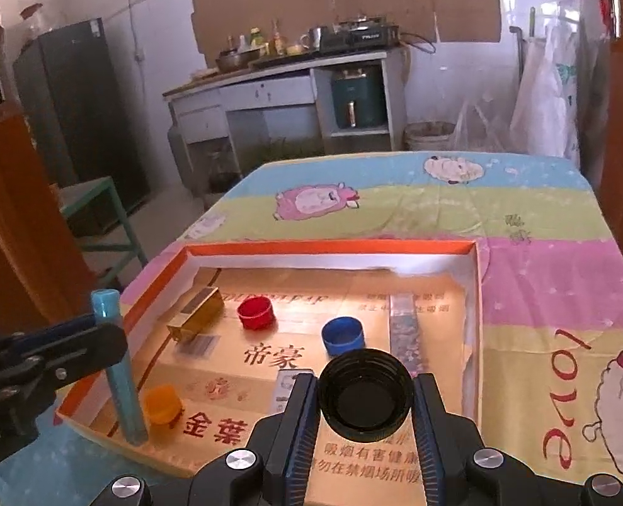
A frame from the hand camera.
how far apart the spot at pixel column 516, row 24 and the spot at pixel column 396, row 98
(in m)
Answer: ~0.803 m.
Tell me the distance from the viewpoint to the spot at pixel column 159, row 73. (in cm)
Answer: ~243.8 cm.
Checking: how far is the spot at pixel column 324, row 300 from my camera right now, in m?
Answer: ~0.333 m.
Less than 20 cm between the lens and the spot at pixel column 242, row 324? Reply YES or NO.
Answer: NO.
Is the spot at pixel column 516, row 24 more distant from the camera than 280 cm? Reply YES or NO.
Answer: NO.
